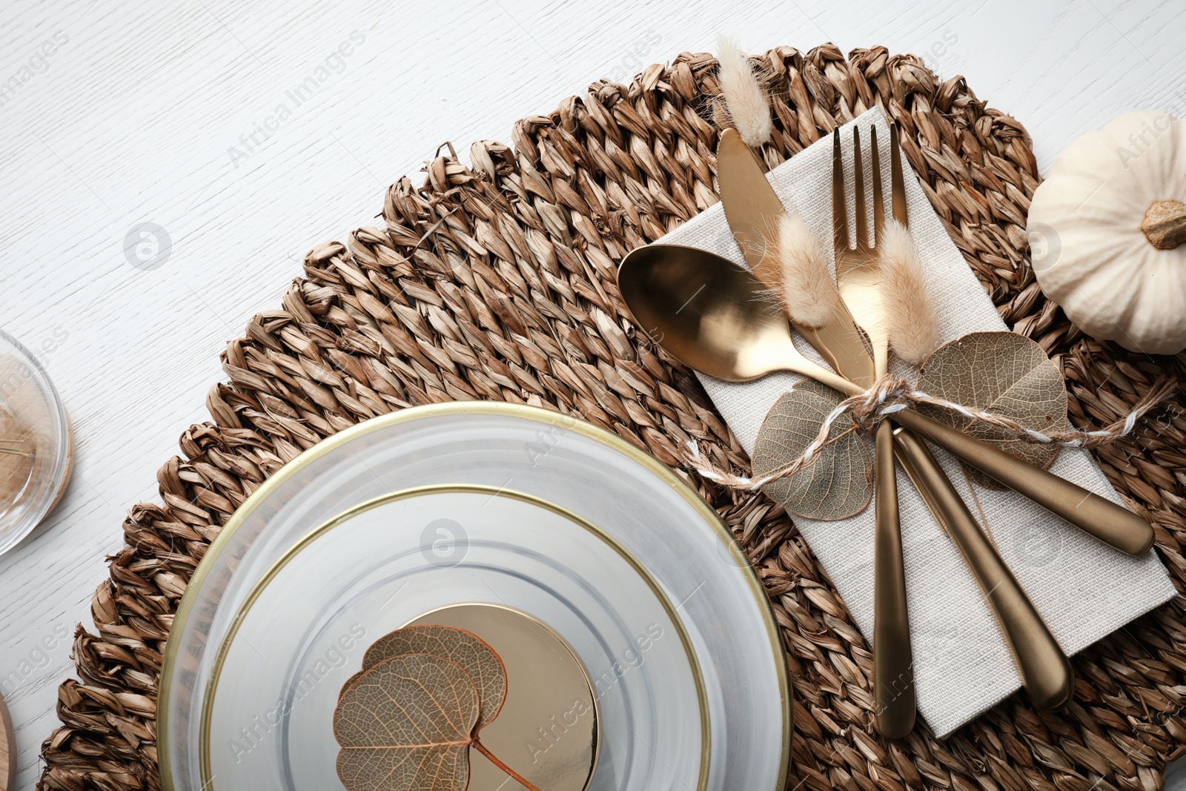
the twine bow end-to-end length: 164 mm
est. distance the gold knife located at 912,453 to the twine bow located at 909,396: 20 mm
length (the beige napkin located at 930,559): 192 mm
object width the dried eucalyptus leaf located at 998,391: 50 mm
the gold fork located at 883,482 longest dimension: 201 mm
